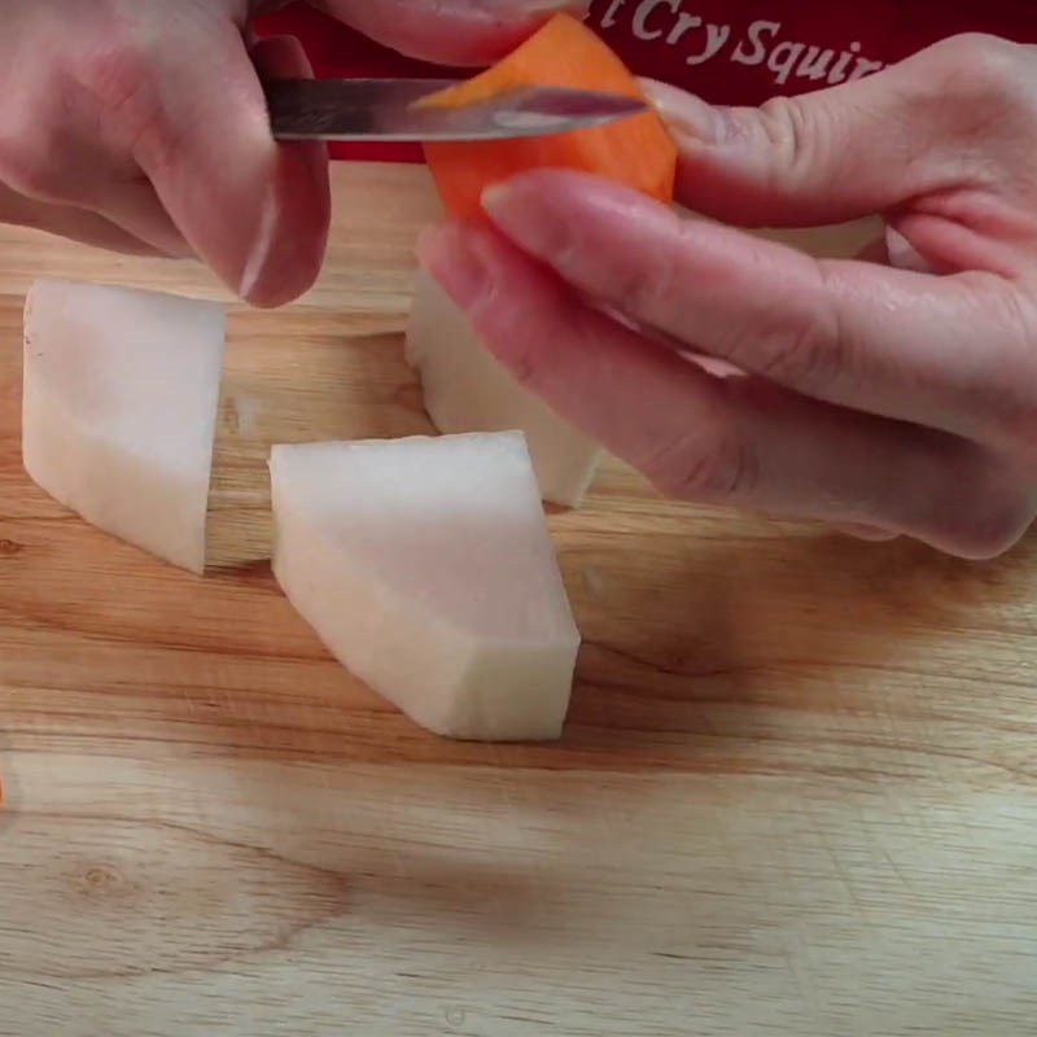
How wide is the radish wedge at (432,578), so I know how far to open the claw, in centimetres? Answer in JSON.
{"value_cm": 4.8}
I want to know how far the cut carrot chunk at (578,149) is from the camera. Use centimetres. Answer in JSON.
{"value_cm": 30.8}
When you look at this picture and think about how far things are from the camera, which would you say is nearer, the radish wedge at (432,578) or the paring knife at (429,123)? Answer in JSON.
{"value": "paring knife"}
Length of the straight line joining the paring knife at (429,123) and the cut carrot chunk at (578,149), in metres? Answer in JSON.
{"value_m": 0.022}
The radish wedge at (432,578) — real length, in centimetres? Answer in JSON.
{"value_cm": 6.9}
